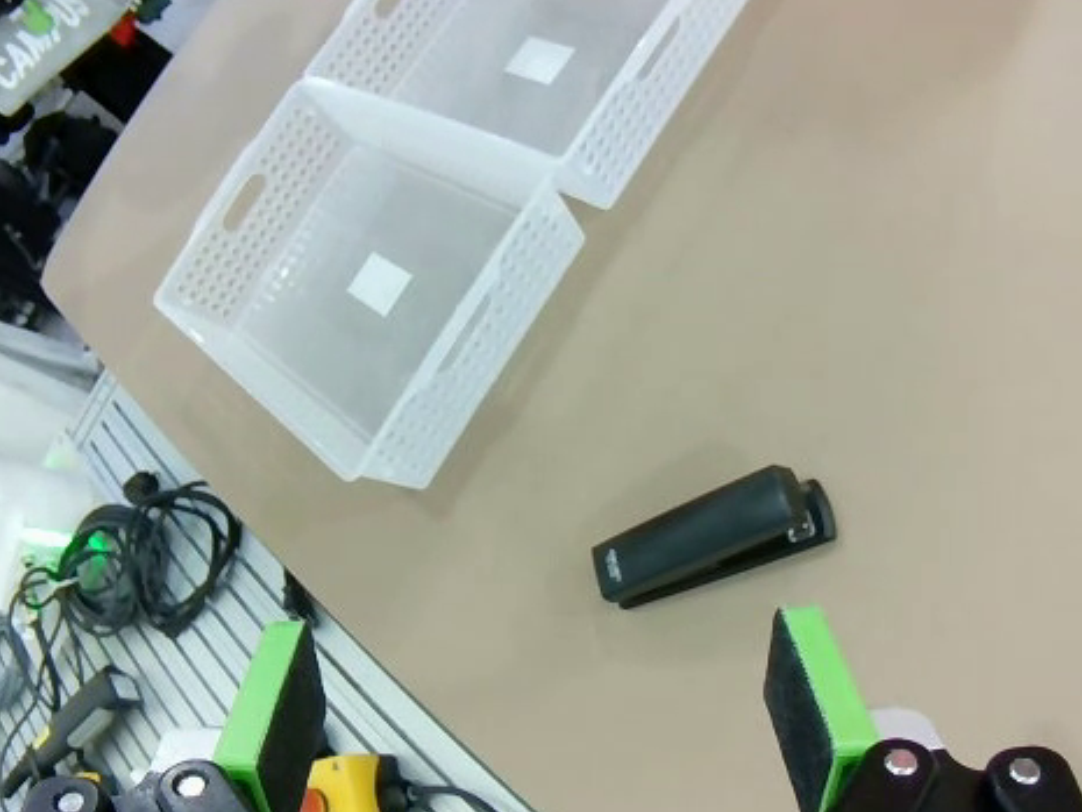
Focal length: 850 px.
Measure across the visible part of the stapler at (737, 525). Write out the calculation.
Actual size: about 12.1 cm
Edges: (597, 575), (825, 495)
Size in the image = sqrt((825 - 597)^2 + (575 - 495)^2) = 242 px
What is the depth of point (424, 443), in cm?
50.2
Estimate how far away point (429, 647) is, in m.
0.491
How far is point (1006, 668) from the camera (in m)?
0.339
